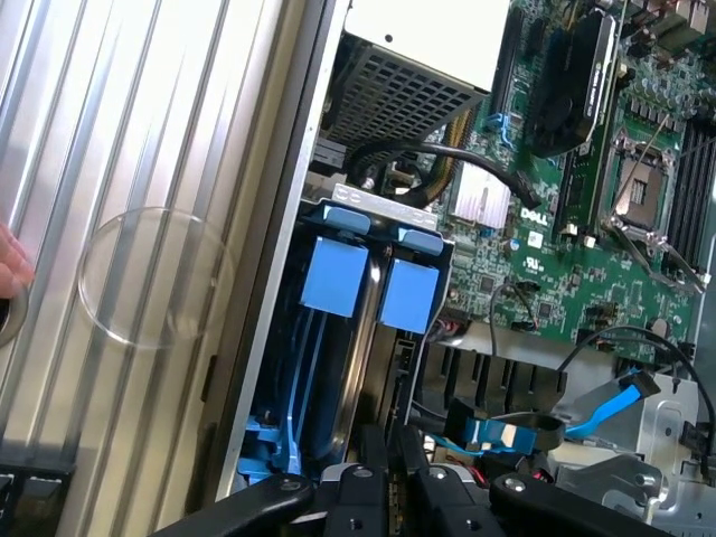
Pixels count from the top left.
1. Give me the range from the camera to the disk located at [360, 365]. (Unit: mm) Format: JSON
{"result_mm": 174}
2. Give me the range from the camera to the ribbed metal panel located at [134, 167]. (Unit: mm) Format: JSON
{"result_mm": 292}
3. Give me the range from the camera to pixel [223, 102]. (Unit: mm) Format: JSON
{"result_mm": 310}
4. Give me the range from the camera to the motherboard located at [536, 257]. (Unit: mm) Format: JSON
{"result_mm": 358}
5. Give me the range from the camera to the power supply located at [407, 88]. (Unit: mm) Format: JSON
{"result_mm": 187}
6. Give me the range from the camera to the graphics card located at [572, 79]. (Unit: mm) Format: JSON
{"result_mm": 305}
7. Please give distance of the motherboard located at [536, 257] from the ribbed metal panel located at [134, 167]. (Unit: mm) Format: JSON
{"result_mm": 307}
